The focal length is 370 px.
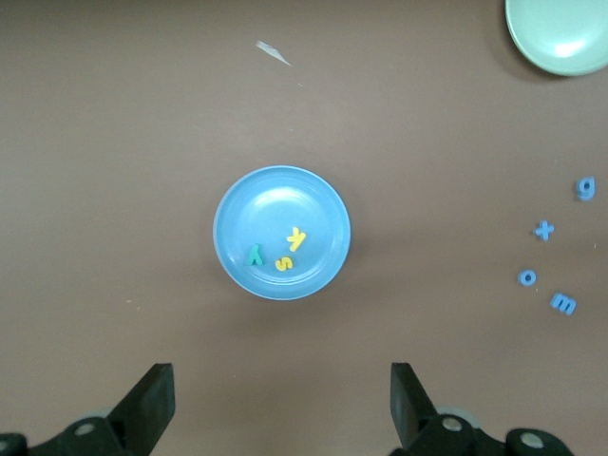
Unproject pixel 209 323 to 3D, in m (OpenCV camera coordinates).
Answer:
(-0.152, 0.143, 0.574)

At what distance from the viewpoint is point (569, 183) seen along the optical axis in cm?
56.8

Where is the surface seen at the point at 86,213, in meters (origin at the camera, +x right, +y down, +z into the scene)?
(-0.328, -0.028, 0.544)

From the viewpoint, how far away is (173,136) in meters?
0.535

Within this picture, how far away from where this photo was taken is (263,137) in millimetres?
540

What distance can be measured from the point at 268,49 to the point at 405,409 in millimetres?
519

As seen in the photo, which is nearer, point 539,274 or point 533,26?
point 533,26

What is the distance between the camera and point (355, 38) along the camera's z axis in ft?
1.728

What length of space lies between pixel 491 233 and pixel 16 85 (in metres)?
0.732

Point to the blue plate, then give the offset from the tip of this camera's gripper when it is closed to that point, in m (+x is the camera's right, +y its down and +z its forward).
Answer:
(256, 214), offset (-0.064, -0.089, 0.384)

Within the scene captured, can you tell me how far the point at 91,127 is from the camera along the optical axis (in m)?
0.528

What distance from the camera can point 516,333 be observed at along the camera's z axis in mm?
598

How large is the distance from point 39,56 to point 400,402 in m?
0.638

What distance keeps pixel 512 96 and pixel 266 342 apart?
531 mm

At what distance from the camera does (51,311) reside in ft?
1.844

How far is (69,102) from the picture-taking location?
1.714ft

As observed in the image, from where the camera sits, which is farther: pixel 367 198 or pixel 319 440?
pixel 319 440
